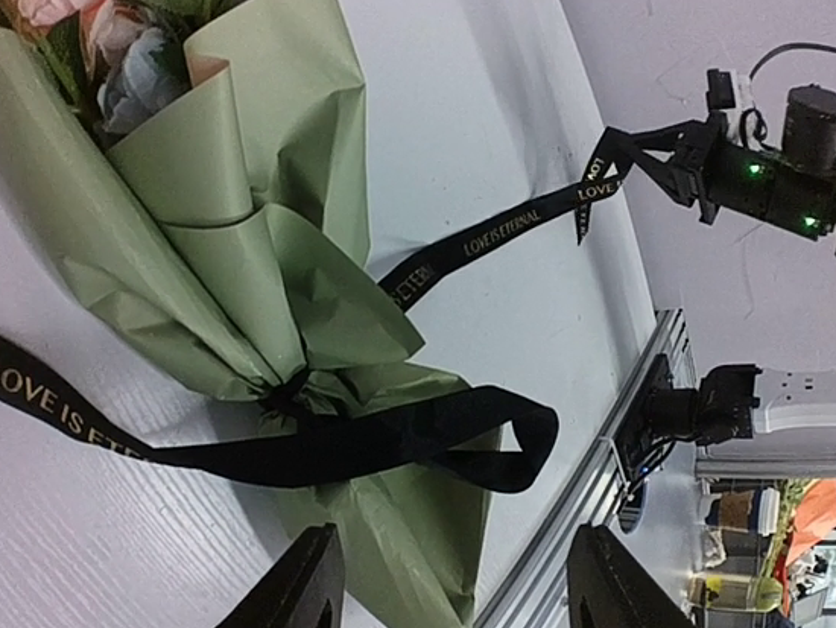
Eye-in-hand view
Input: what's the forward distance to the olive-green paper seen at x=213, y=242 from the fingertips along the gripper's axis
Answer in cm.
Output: about 9.9 centimetres
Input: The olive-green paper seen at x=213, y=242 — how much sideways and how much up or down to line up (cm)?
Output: 9.0 centimetres left; 2.8 centimetres up
